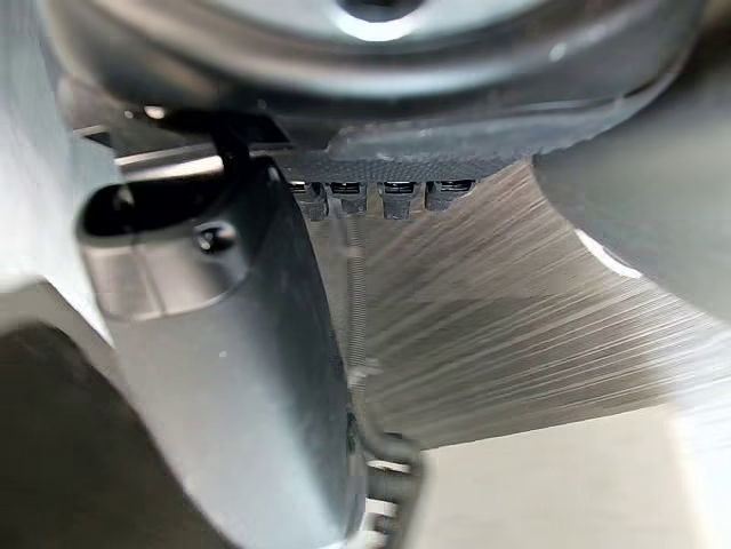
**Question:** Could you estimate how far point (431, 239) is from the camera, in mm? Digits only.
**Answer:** 732

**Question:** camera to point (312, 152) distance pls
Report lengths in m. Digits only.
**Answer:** 0.060

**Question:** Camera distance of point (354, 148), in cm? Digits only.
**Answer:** 5.6

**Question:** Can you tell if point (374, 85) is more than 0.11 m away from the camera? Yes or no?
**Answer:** No.

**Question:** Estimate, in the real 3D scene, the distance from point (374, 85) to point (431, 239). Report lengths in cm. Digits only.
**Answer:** 70.1

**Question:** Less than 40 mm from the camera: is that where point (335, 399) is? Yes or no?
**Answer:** No.

